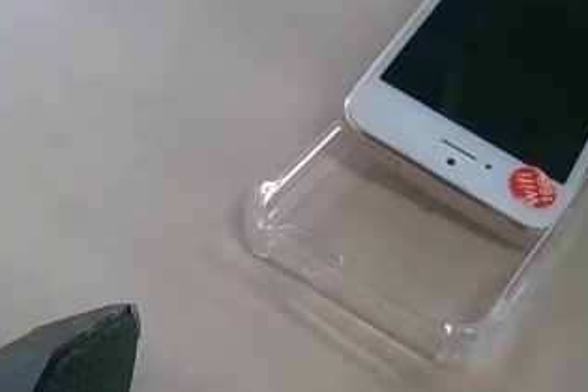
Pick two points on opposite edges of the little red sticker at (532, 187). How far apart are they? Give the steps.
Actual span: about 1.1 cm
Endpoints: (515, 170), (551, 206)
Span in pixels = sqrt((551 - 515)^2 + (206 - 170)^2) = 51 px
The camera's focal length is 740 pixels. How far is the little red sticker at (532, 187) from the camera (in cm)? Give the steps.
Distance from the camera = focal length * actual span / span in pixels = 740 * 1.1 / 51 = 16.0 cm
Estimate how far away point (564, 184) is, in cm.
15.5
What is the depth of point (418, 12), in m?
0.178
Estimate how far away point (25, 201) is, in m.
0.143
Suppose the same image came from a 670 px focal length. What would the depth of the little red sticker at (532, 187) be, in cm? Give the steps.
Distance from the camera = focal length * actual span / span in pixels = 670 * 1.1 / 51 = 14.5 cm
